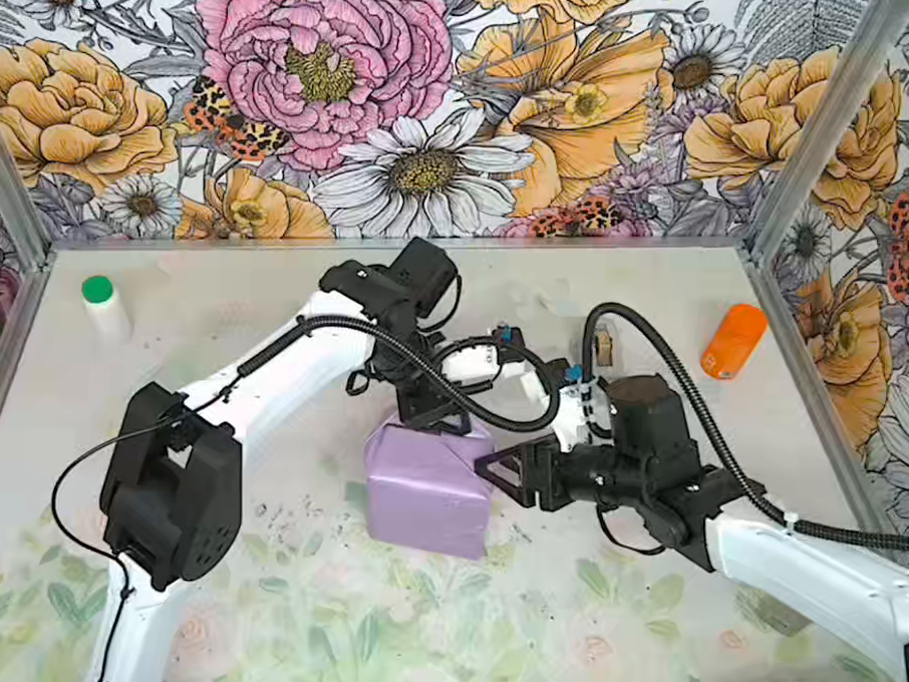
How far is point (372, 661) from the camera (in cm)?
83.4
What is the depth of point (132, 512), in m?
0.558
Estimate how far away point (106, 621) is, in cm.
60.3
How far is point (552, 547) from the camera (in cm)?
92.3
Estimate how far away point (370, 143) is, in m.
1.142
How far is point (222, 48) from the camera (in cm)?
102.3
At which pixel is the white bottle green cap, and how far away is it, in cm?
(103, 304), 105.5 cm
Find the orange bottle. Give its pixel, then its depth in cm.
(736, 335), 105.5 cm
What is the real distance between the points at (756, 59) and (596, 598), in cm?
74.9
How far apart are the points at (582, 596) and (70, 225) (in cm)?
96.2
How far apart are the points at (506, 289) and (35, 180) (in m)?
0.756
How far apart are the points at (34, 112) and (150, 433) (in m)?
0.744
